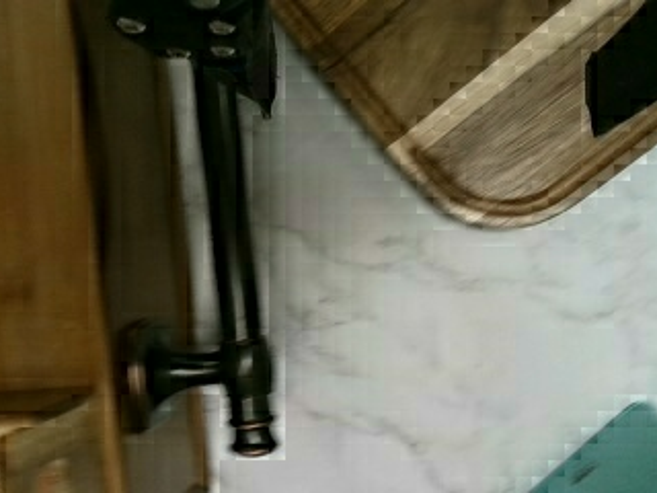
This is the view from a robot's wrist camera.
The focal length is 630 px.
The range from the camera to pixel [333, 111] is 38.1 centimeters.
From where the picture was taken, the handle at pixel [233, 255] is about 30.4 centimeters away.
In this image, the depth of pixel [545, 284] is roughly 37.1 centimeters.
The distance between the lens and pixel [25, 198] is 26.6 centimeters.
